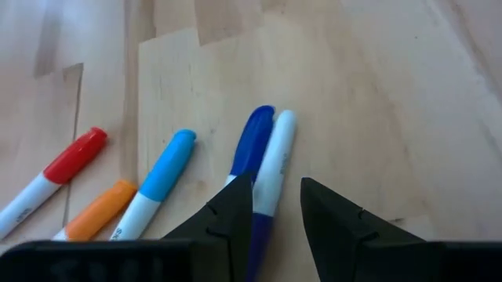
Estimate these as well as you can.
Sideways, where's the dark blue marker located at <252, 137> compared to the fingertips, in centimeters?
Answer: 1.0 centimeters left.
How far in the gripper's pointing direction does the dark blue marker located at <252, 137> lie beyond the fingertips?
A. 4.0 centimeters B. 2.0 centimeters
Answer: B
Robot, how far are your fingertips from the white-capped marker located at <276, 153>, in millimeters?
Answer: 17 millimeters.
